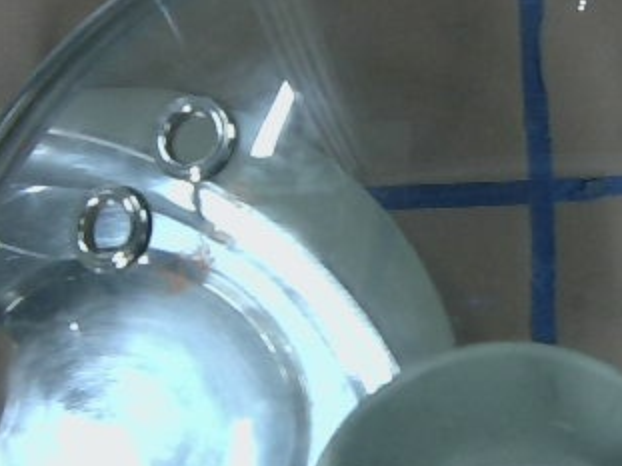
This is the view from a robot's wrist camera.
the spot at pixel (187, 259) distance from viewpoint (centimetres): 25.5
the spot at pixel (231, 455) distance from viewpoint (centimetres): 27.4
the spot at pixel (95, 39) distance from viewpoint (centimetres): 20.6
